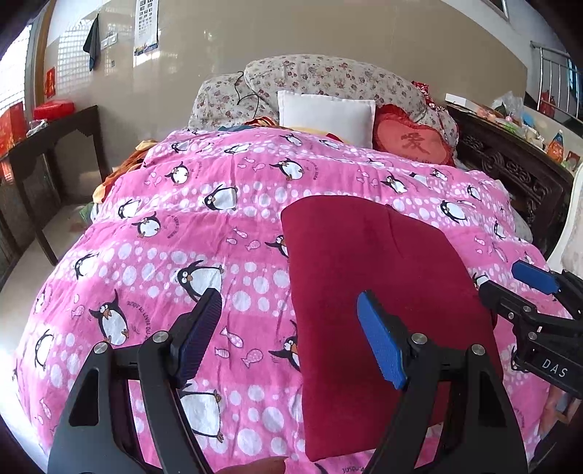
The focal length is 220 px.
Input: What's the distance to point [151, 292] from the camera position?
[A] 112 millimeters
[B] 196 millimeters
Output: [B]
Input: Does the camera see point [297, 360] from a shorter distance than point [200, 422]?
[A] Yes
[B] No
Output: [B]
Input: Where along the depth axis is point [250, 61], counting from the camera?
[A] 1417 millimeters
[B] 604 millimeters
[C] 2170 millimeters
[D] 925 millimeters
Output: [D]
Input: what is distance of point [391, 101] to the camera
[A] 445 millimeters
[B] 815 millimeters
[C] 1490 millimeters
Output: [B]
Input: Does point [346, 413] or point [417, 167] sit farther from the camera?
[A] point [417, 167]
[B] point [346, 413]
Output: [A]
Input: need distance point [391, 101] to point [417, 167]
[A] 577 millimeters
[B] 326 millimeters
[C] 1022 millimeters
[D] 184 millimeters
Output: [A]
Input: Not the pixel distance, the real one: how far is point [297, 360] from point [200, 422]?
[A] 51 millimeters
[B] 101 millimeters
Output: [B]
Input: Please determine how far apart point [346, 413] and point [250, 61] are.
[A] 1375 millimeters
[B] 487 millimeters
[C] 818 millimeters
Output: [A]
